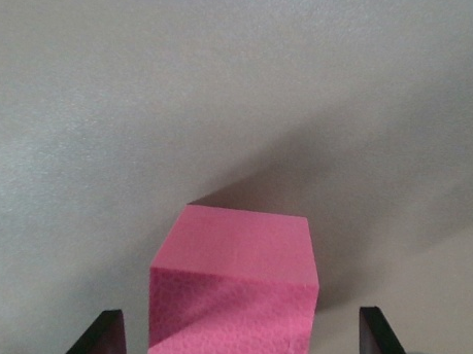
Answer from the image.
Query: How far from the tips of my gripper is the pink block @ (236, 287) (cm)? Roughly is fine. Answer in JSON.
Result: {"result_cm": 3}
